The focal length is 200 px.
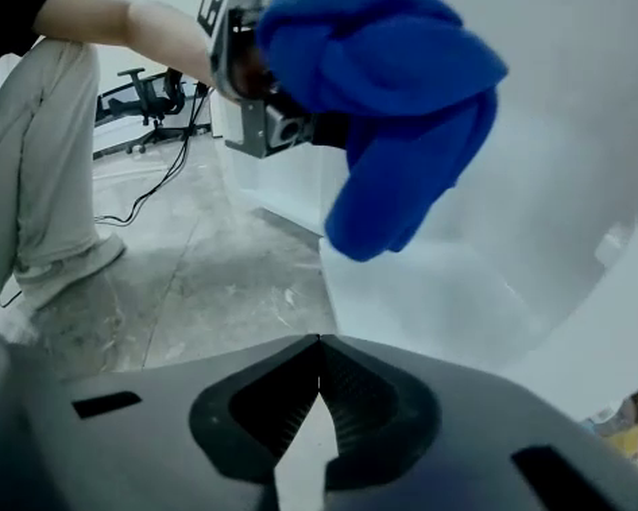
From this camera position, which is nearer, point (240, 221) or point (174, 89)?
point (240, 221)

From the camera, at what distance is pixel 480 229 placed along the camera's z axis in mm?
237

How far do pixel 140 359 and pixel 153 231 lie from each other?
1.140 ft

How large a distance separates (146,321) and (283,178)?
0.342 m

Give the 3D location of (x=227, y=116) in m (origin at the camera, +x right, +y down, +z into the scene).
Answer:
(-0.187, -0.281, 0.338)

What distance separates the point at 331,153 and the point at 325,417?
303mm

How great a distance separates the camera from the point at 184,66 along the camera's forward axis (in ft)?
0.445

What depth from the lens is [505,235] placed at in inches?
7.85

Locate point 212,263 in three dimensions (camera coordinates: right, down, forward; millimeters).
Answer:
(-195, 17, 348)

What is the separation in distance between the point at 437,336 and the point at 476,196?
0.196 m

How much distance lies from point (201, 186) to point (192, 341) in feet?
1.902

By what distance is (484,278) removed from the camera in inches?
8.87

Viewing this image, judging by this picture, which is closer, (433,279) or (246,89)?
(246,89)

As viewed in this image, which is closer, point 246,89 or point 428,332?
point 246,89

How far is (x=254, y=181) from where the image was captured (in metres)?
0.424

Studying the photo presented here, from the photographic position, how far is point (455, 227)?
27.8 centimetres

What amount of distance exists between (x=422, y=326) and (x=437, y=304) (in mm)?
36

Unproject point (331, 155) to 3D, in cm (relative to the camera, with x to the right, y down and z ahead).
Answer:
(1.6, -12.7, 24.2)

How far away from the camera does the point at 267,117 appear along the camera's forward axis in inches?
5.14

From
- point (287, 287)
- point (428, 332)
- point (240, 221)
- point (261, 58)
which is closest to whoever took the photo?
point (261, 58)

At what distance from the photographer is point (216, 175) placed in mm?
706

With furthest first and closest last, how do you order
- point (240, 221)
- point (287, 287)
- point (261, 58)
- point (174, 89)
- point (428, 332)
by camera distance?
1. point (174, 89)
2. point (240, 221)
3. point (287, 287)
4. point (428, 332)
5. point (261, 58)

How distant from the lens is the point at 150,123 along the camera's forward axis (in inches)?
62.85
